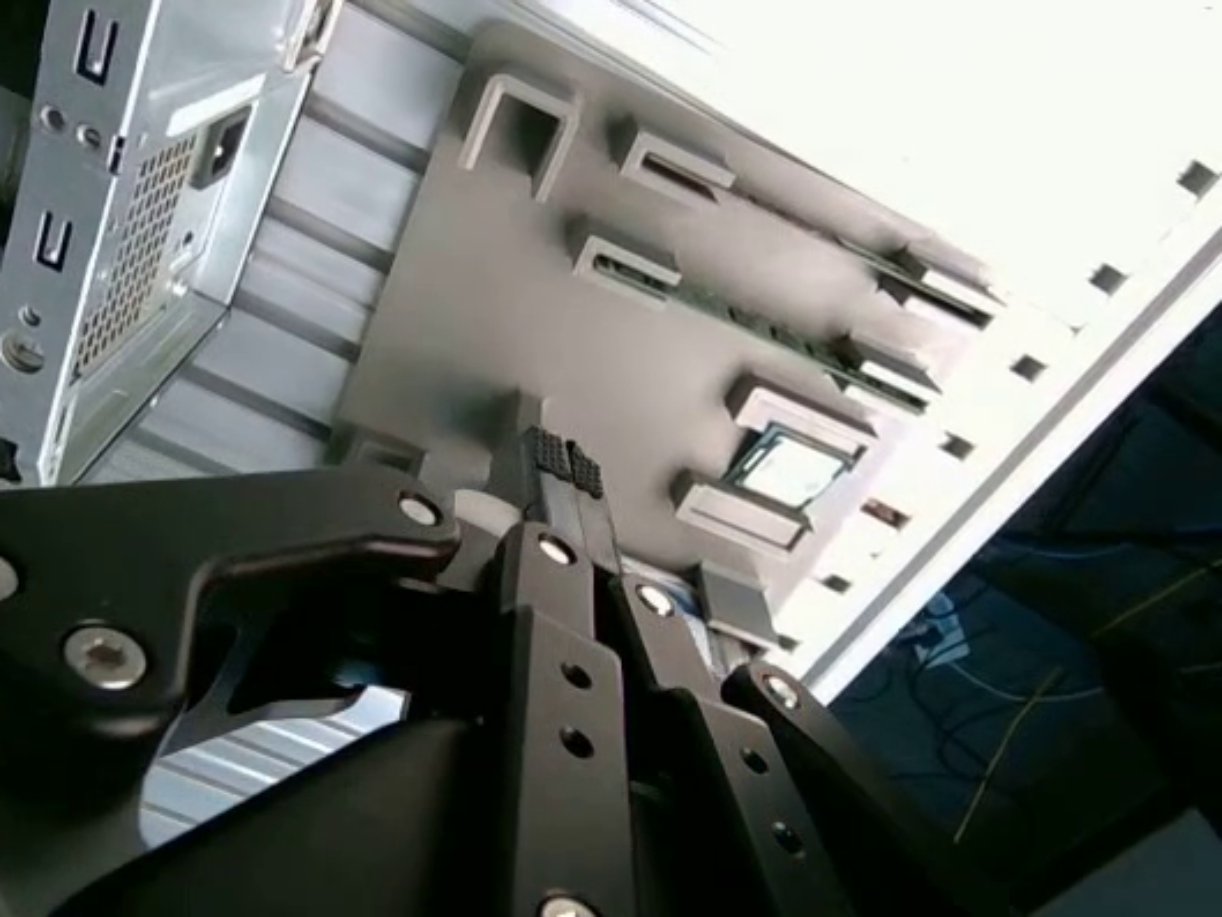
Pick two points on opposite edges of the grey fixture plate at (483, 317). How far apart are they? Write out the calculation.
Physical size ≈ 21.4 cm
Edge pixels: (406, 226), (907, 429)
Size in the image = sqrt((907 - 406)^2 + (429 - 226)^2) = 541 px
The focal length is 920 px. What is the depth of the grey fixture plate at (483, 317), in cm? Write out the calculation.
Depth = focal length * physical size / size in the image = 920 * 21.4 / 541 = 36.4 cm
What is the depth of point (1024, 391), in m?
0.364
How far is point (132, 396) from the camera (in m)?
0.278
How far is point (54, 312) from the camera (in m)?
0.186
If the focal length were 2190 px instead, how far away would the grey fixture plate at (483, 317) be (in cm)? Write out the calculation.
Depth = focal length * physical size / size in the image = 2190 * 21.4 / 541 = 86.6 cm
